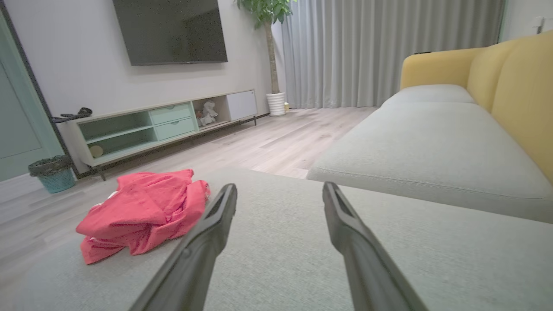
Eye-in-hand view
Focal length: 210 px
[request] Need to know the nearer one: the surface at column 309, row 133 or the garment @ column 142, row 211.
[reply] the garment @ column 142, row 211
[request] Depth estimate for the surface at column 306, row 52, please. In cm, please.
[reply] 372cm
[request] The surface at column 130, row 164 and the surface at column 392, row 54: which is further from the camera?
[reply] the surface at column 392, row 54
